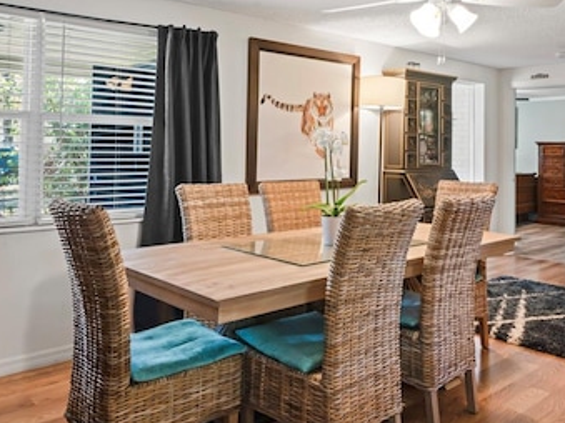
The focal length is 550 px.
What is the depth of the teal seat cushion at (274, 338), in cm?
225.2
